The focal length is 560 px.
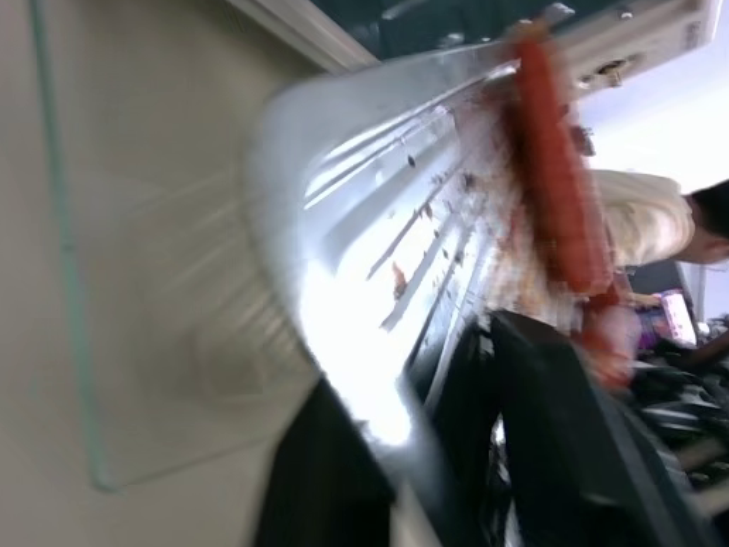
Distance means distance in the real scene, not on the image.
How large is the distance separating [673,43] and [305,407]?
32.4 centimetres

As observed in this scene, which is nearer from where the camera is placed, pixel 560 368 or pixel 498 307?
pixel 560 368

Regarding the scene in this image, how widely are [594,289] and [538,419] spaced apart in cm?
12.4

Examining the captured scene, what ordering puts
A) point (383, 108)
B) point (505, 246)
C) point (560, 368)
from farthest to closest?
point (505, 246)
point (383, 108)
point (560, 368)

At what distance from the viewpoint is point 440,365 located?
88 mm

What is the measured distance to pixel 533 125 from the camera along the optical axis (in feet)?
0.59

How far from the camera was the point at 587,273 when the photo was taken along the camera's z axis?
0.570 ft

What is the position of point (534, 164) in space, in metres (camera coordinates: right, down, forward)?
(0.056, -0.036, 0.181)

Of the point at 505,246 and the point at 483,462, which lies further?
the point at 505,246

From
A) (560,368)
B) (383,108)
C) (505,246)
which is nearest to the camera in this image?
(560,368)

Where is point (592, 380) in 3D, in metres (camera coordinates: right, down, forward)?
(0.029, 0.014, 0.069)

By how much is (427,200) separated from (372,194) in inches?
0.87

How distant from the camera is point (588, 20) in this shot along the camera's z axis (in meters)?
0.30

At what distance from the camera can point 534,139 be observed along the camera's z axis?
0.18 meters

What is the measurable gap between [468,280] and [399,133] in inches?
1.28

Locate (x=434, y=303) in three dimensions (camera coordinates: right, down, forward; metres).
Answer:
(0.012, 0.005, 0.097)

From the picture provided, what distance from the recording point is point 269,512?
6.5cm

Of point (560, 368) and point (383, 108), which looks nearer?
point (560, 368)

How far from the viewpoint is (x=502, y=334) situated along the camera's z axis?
0.266 feet

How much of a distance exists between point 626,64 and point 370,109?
0.28m

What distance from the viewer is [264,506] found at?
0.07 meters

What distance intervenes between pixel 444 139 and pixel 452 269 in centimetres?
3.3

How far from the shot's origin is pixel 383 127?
0.10 m
